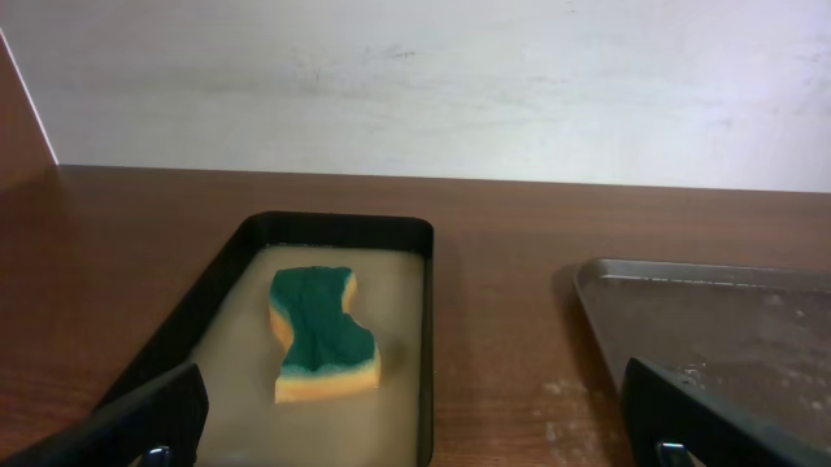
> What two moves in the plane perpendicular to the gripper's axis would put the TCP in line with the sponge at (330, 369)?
Left 5.6 centimeters; down 12.5 centimeters
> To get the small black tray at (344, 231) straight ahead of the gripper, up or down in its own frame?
Down
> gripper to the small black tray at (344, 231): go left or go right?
Left
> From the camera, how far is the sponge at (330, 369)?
About 27.1 centimeters
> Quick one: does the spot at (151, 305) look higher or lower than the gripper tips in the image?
Higher
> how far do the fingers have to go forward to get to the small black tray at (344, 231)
About 32.3 centimeters
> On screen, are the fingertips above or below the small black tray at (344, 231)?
Below
